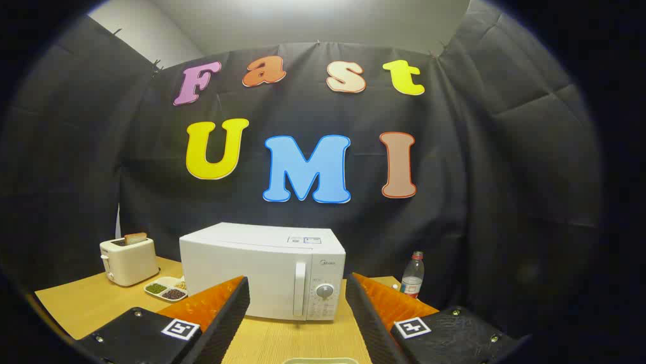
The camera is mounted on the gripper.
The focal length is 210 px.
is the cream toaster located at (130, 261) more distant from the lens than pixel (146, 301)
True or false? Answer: true
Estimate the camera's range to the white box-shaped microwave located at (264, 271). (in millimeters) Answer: 394mm
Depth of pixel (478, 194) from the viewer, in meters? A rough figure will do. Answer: 0.63m
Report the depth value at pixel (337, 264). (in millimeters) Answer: 406mm
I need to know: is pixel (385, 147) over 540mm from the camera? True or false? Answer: true
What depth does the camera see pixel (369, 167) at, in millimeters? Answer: 785mm
